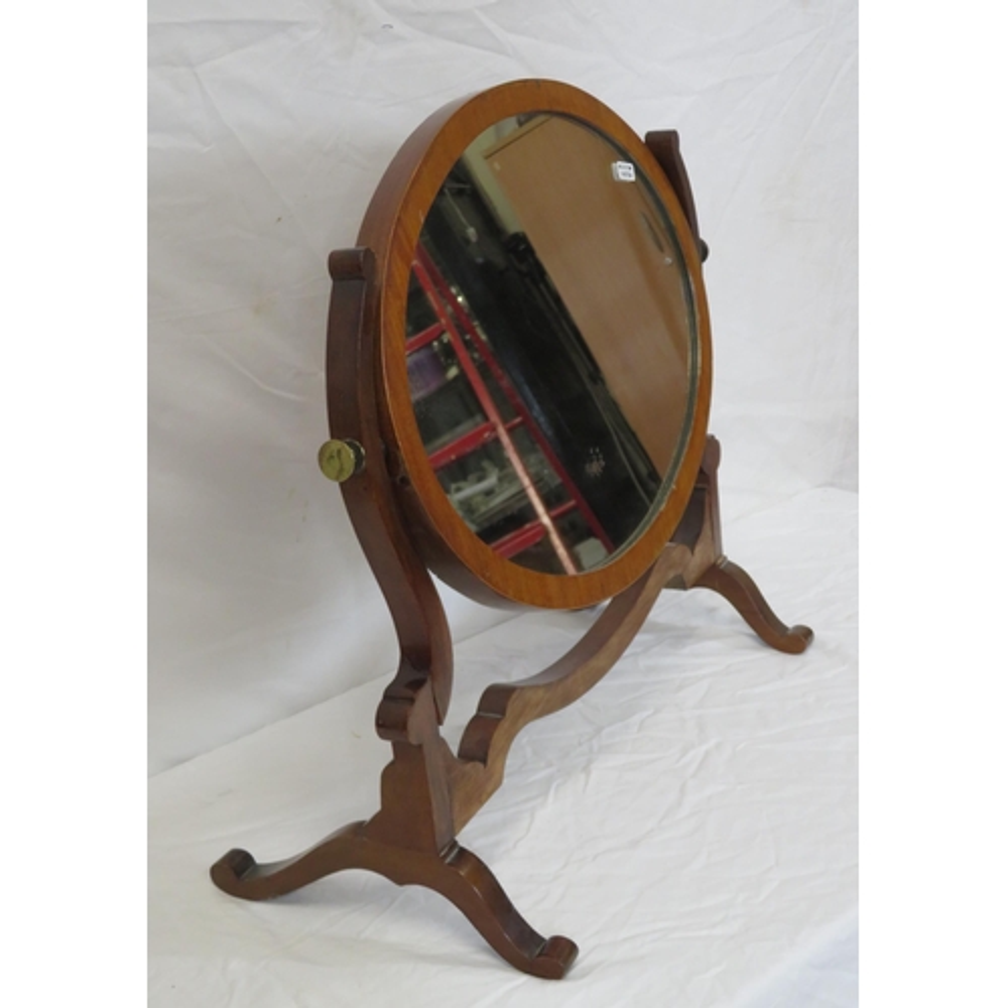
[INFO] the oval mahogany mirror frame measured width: 0.34m.
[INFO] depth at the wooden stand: 1.22m.
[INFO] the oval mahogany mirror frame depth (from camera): 1.17m.
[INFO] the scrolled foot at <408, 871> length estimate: 0.24m.
